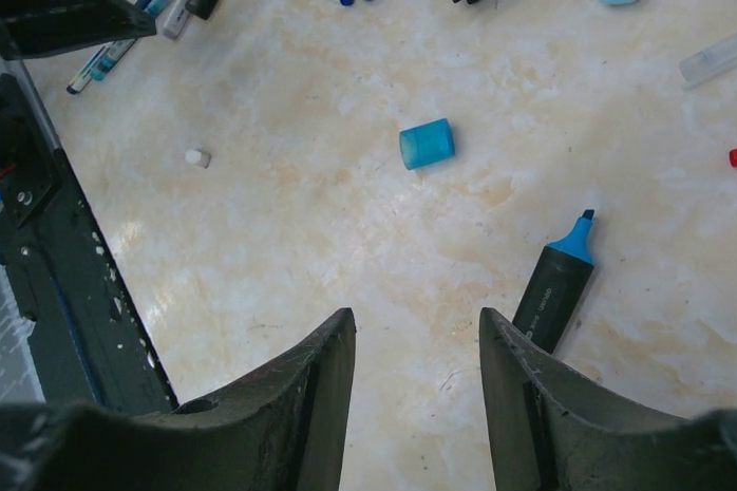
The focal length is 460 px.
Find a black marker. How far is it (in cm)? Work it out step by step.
Location: (565, 266)
Edge pixels: (536, 265), (584, 288)
Apparent size = √((584 - 536)² + (288 - 265)²) = 53 px
True size ≈ 2.7 cm
Distance from the camera = focal length · true size / apparent size = 460 · 2.7 / 53 = 23.4 cm
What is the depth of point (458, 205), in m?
0.280
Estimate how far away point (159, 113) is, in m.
0.409
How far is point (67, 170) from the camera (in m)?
0.448
